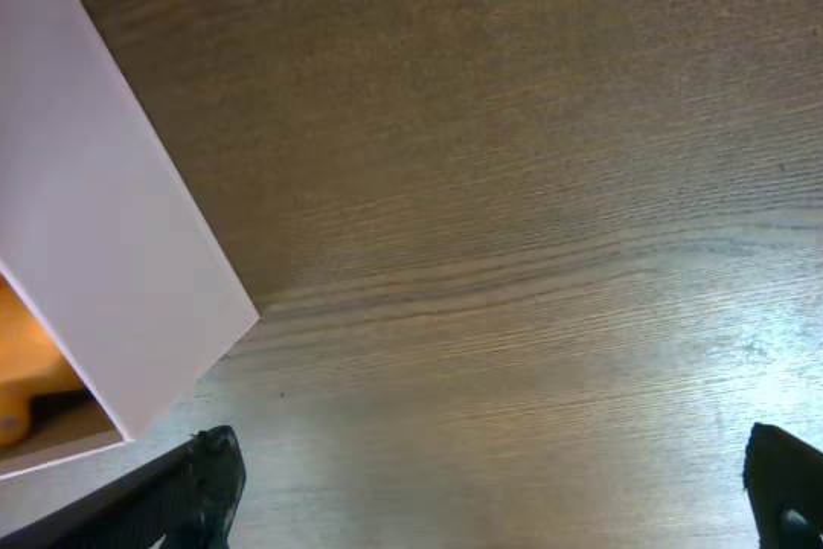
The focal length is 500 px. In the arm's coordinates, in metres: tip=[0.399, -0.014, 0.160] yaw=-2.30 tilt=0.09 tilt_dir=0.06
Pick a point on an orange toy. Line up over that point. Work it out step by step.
Orange toy: at (37, 372)
Spot straight below the gripper: (504, 221)
Error right in the image ≈ -0.219 m
Error up in the image ≈ -0.061 m
Image right, in the arm's axes = (cos(yaw), sin(yaw)) = (cos(-2.30), sin(-2.30)) = (-0.666, -0.746)
Image up, in the arm's axes = (-sin(yaw), cos(yaw)) = (0.746, -0.666)
Move = error right × image right + error up × image up = -0.219 × (-0.666, -0.746) + (-0.061) × (0.746, -0.666) = (0.100, 0.204) m
New position = tip + move = (0.399, -0.014) + (0.100, 0.204) = (0.499, 0.190) m
Distance to move = √(0.100² + 0.204²) = 0.227 m
Lined up before moving (within 0.02 m)? 0.227 ≥ 0.02, so no
